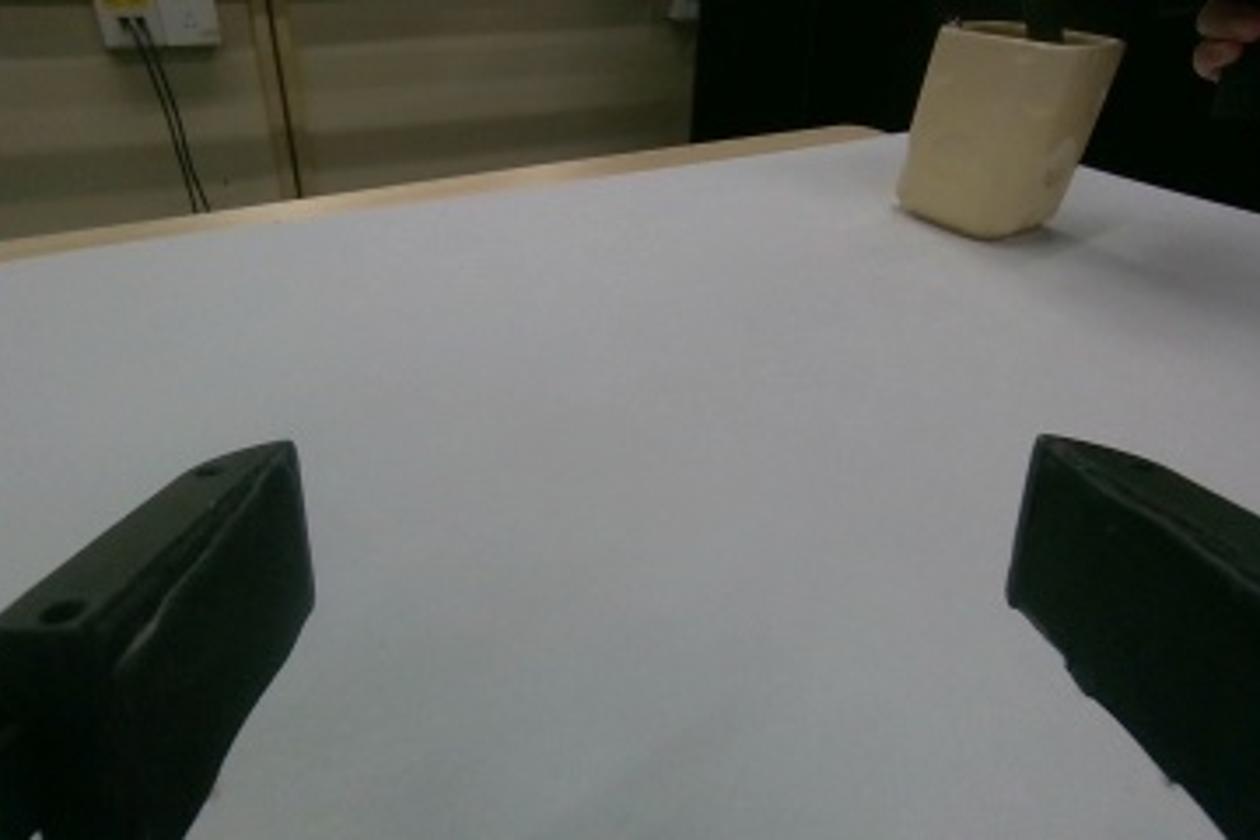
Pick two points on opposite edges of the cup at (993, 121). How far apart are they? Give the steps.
Actual size ≈ 10.0 cm
Opposite edges: (921, 97), (1084, 152)
Size in the image = √((1084 - 921)² + (152 - 97)²) = 172 px
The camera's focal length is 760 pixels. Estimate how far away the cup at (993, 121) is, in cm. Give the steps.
Depth = focal length × actual size / size in the image = 760 × 10.0 / 172 = 44.2 cm
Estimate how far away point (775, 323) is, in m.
0.356
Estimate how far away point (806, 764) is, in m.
0.176
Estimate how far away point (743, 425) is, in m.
0.287
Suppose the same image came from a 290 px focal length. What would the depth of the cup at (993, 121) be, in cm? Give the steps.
Depth = focal length × actual size / size in the image = 290 × 10.0 / 172 = 16.9 cm
